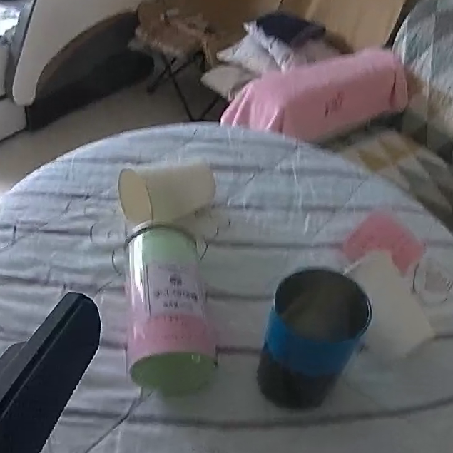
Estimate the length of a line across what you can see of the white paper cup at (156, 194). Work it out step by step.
Physical span ≈ 10.3 cm
Opposite edges: (119, 198), (215, 188)
Span in the image = √((215 - 119)² + (198 - 188)²) = 97 px
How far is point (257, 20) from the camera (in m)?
1.56
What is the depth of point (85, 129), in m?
1.81
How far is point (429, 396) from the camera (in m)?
0.33
